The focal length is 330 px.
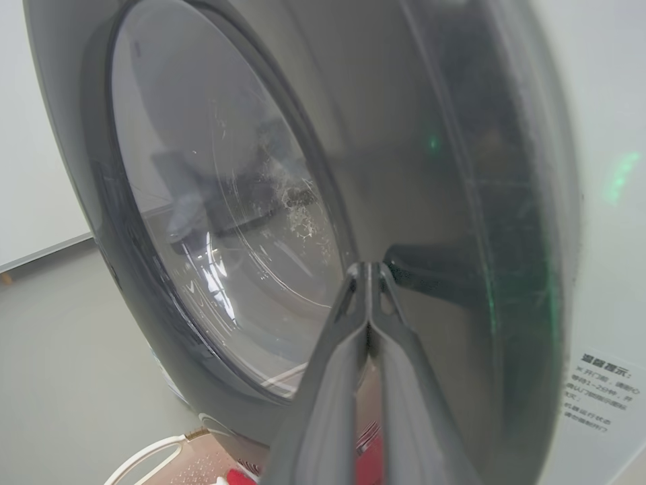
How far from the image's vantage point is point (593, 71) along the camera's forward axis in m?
0.118

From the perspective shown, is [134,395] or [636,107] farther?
[134,395]

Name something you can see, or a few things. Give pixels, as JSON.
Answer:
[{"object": "door", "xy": [437, 202]}]

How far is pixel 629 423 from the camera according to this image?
13.8 centimetres

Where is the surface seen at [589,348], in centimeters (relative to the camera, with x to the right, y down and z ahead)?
(12.7, 5.0, 14.0)

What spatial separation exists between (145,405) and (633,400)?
2.382 ft

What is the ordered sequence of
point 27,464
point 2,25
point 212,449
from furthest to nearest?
point 2,25, point 27,464, point 212,449

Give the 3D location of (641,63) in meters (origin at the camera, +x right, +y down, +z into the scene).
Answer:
(0.114, -0.065, 0.107)

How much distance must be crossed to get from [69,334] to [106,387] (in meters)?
0.241

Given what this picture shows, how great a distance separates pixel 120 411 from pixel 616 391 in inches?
29.49

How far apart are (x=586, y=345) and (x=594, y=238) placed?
0.052 meters

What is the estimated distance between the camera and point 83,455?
54.0 cm

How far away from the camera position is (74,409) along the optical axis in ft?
2.047

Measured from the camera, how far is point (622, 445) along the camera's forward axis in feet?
0.468

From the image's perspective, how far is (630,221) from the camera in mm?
123

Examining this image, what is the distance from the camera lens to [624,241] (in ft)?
0.413

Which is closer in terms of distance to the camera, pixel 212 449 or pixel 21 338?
pixel 212 449

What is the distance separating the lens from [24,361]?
739mm
